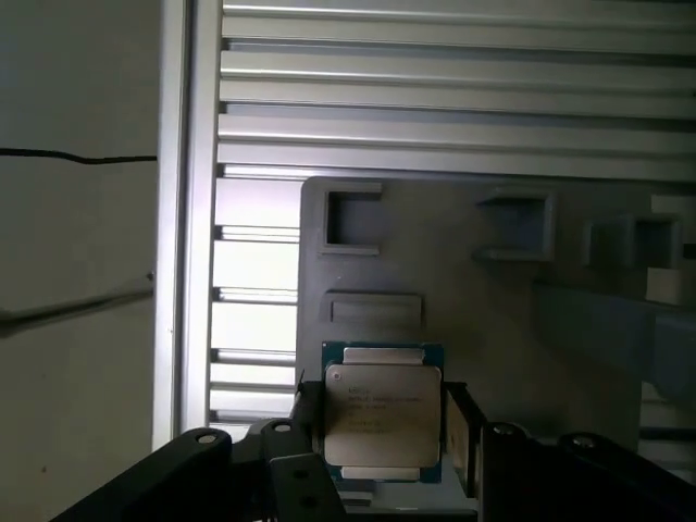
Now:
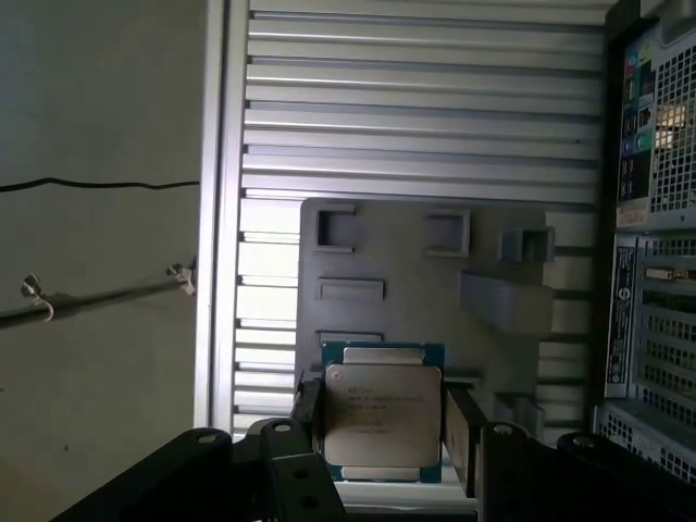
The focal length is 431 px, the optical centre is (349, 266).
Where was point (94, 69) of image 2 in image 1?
[72, 52]
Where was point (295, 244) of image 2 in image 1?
[293, 242]
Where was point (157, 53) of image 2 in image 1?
[142, 34]
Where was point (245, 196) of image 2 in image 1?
[222, 175]
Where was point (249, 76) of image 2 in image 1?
[227, 5]
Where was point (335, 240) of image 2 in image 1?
[351, 237]
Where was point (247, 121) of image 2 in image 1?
[224, 69]
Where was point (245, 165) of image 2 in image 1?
[221, 132]
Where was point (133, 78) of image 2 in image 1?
[116, 62]
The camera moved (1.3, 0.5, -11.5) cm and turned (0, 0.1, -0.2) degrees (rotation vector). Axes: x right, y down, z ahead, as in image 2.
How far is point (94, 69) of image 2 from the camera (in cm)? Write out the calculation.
In image 1: (72, 52)
Lens distortion: small
Corrected for the turn = (72, 52) rotated by (0, -0.1, 0.2) degrees = (72, 51)
Parallax in x = 72 - 94 = -22 px
Pixels from centre = 72 - 349 = -277 px
Depth = (focal length * move right - pixels from centre * move ahead) / parallax = (431 * 1.3 - (-277) * (-11.5)) / (-22) = (560.3 - 3185.5) / (-22) = -2625.2 / (-22) = 119.3 cm
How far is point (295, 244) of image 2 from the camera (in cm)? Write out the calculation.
In image 1: (293, 242)
Lens distortion: small
Corrected for the turn = (293, 242) rotated by (0, -0.1, 0.2) degrees = (292, 242)
Parallax in x = 292 - 295 = -3 px, too small to triangulate
Depth by eye ≈ 38.9 cm
